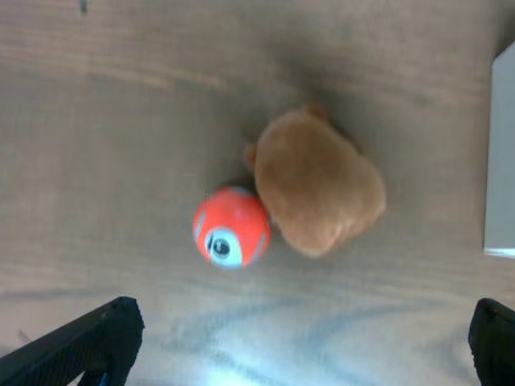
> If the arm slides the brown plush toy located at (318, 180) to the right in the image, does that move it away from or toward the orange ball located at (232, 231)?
away from
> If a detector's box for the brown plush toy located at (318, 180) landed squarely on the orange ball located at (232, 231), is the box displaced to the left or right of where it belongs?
left
